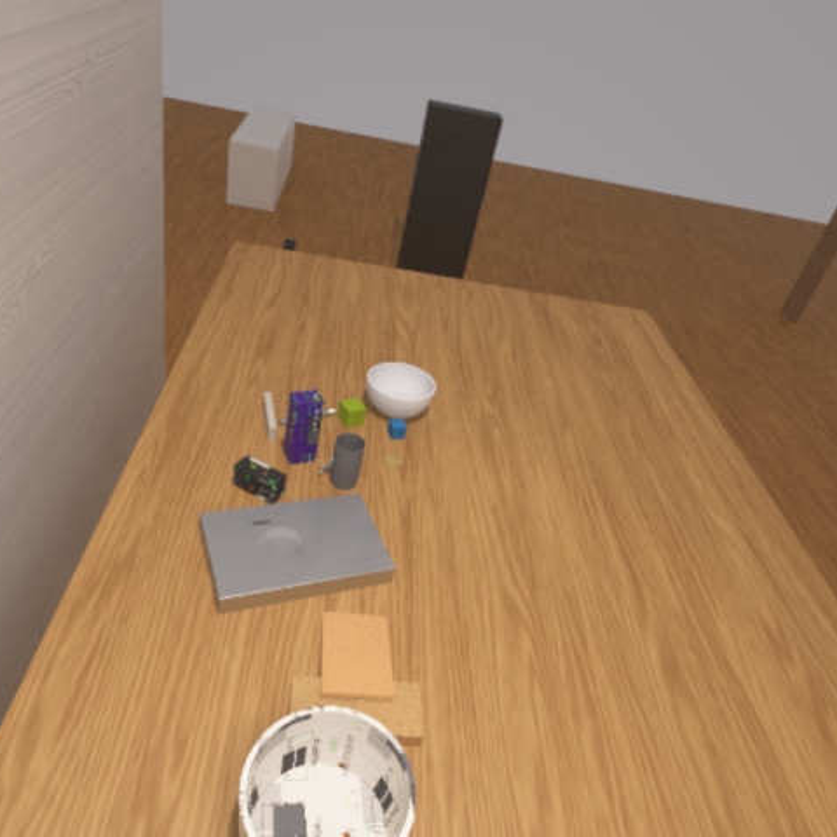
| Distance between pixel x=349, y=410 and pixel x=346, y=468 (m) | 0.146 |
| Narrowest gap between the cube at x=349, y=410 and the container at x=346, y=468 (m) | 0.103 |
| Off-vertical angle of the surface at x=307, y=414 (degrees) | 0 |
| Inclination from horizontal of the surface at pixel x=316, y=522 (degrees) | 0 |
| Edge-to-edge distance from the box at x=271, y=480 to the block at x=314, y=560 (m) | 0.023 |
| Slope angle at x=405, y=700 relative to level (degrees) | 0 |
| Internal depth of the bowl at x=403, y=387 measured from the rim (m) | 0.044 |
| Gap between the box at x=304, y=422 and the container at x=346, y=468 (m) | 0.033 |
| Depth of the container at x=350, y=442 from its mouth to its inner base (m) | 0.061 |
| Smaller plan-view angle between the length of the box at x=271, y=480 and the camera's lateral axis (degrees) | 26 |
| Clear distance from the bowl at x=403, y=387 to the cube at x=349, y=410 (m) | 0.020 |
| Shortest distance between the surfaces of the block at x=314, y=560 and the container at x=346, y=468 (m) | 0.034 |
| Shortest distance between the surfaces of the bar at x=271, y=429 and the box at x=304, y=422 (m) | 0.028 |
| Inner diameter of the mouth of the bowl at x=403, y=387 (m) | 0.103 |
